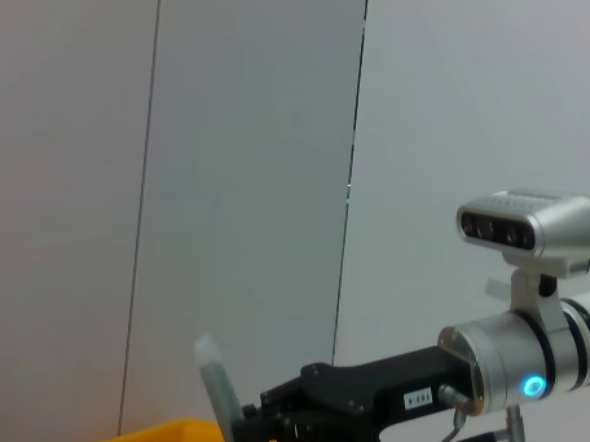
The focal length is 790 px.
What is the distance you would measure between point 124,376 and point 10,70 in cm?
26.8

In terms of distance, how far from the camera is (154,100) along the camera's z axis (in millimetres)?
669

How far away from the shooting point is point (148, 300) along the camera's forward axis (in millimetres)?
676

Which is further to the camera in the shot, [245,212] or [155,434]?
[245,212]

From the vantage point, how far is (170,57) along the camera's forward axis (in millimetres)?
683

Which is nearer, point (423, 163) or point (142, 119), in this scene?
point (142, 119)

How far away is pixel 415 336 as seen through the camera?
98.1cm

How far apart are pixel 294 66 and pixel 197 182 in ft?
0.719

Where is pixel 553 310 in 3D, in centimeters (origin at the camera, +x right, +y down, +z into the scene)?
(15.3, 5.4, 47.3)

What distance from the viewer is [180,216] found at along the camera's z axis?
0.710 metres

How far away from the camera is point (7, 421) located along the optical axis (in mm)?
548

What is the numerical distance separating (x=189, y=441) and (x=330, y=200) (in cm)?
38.7

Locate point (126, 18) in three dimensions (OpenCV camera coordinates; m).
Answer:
(-0.134, -0.160, 0.631)

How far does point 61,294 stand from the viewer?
0.585 metres

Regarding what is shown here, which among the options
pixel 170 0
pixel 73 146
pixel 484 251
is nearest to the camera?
pixel 73 146

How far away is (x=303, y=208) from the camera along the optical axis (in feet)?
3.016

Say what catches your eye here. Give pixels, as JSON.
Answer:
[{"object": "translucent art knife", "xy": [219, 389]}]

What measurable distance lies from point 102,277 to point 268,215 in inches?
10.37
